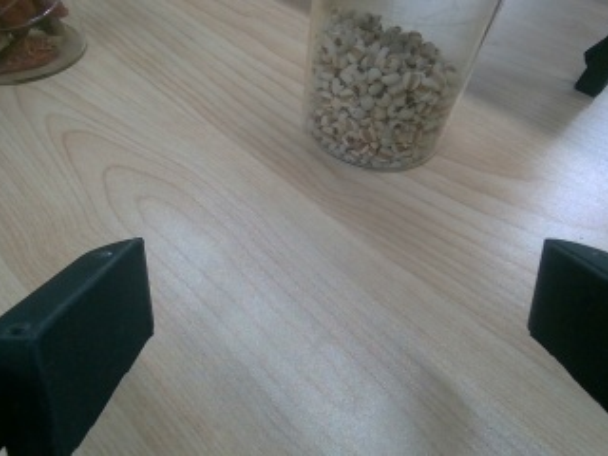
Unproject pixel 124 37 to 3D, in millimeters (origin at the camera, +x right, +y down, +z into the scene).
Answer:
(-123, -131, 282)

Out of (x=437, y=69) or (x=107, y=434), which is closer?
(x=107, y=434)

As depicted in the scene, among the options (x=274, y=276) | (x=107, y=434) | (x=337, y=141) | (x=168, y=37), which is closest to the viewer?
(x=107, y=434)

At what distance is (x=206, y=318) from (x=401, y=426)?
3.00 inches

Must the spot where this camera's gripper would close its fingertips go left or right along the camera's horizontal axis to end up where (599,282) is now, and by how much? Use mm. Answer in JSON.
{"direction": "right", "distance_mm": 45}

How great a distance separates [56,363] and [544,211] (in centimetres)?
20.4

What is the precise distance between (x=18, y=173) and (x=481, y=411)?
0.218m

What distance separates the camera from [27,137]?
0.209 metres

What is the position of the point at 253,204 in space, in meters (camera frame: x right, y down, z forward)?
(-0.023, -0.011, 0.189)

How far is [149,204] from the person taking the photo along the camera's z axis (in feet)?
0.608

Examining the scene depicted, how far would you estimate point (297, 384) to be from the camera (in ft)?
0.451

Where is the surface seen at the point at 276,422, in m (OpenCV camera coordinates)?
(-0.009, 0.061, 0.129)

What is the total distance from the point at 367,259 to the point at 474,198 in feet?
0.221

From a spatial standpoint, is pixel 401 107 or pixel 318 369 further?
pixel 401 107

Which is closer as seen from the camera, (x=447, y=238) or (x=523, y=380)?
(x=523, y=380)

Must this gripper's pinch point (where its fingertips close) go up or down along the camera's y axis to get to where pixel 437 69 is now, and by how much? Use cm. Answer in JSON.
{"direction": "up", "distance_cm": 7.1}

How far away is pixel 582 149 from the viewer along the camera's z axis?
0.747ft

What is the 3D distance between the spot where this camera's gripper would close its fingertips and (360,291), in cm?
5.4

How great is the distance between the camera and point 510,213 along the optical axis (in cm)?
19.3

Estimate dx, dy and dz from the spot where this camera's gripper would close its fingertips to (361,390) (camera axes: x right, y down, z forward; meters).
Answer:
(0.010, 0.048, 0.025)

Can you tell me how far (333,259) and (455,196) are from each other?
72 mm

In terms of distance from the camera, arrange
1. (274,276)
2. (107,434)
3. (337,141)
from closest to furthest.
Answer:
(107,434), (274,276), (337,141)

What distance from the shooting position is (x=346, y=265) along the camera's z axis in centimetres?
17.0

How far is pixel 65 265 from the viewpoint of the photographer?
6.40 inches

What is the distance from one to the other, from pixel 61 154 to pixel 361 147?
14.7 cm

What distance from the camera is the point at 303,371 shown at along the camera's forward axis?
0.461 feet

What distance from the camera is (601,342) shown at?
0.076 metres
